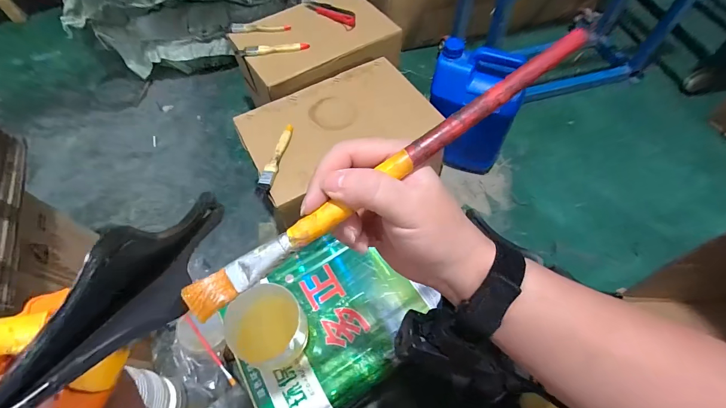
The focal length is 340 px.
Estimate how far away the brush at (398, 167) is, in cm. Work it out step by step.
Opposite edges: (186, 307), (588, 40)
Physical span parallel to the image plane ≈ 28.4 cm
Span in pixels = √((588 - 186)² + (307 - 40)²) = 483 px
Distance from the camera = focal length · physical span / span in pixels = 340 · 28.4 / 483 = 20.0 cm
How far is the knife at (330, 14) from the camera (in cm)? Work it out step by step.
Opposite edges: (303, 0), (355, 26)
Physical span parallel to the image plane ≈ 14.1 cm
Span in pixels = √((355 - 303)² + (26 - 0)²) = 58 px
Distance from the camera = focal length · physical span / span in pixels = 340 · 14.1 / 58 = 82.7 cm
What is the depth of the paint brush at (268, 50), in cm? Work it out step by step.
Opposite edges: (236, 53), (310, 44)
Physical span parallel to the image plane ≈ 17.2 cm
Span in pixels = √((310 - 236)² + (53 - 44)²) = 75 px
Distance from the camera = focal length · physical span / span in pixels = 340 · 17.2 / 75 = 78.0 cm
